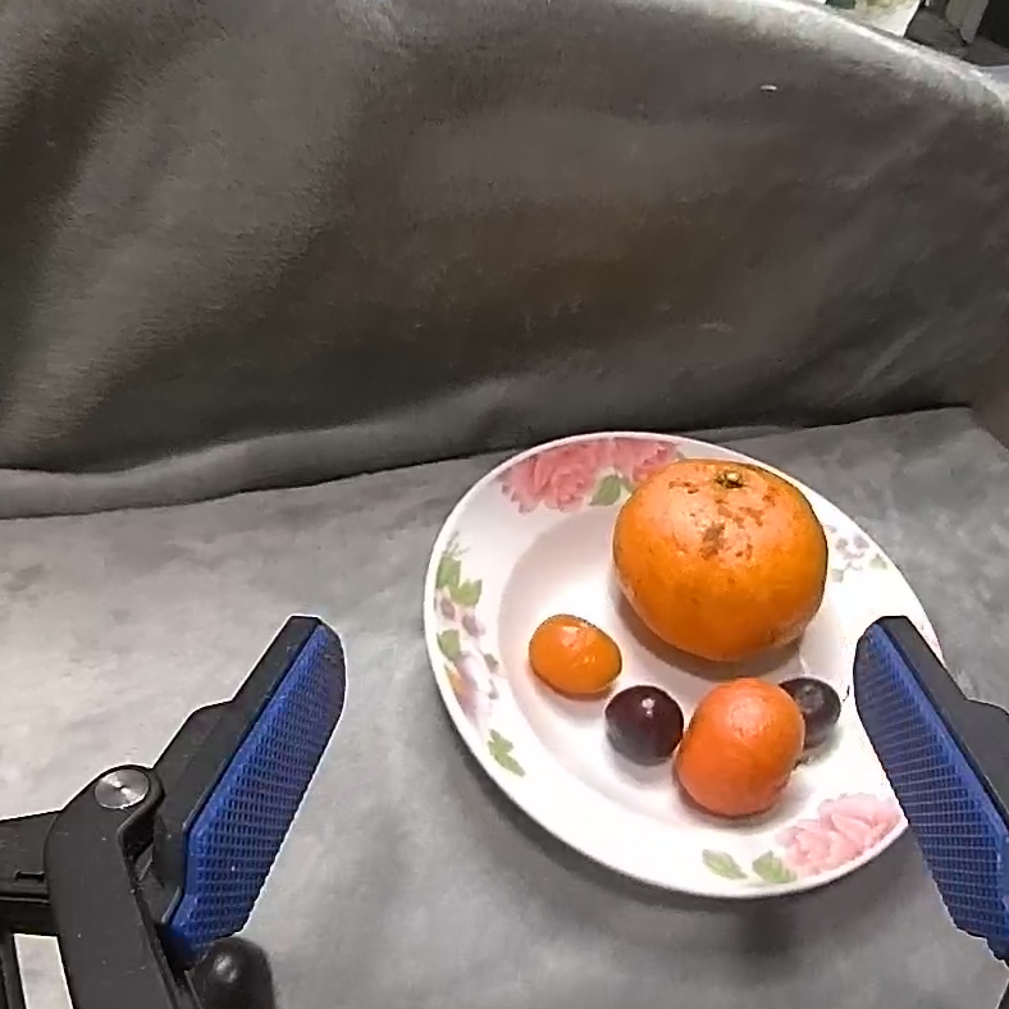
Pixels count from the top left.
depth order the blanket-covered backrest vs the dark plum - farther - the blanket-covered backrest
closest to lens, the floral white plate or the small kumquat - the floral white plate
the mandarin observed depth - 0.20 meters
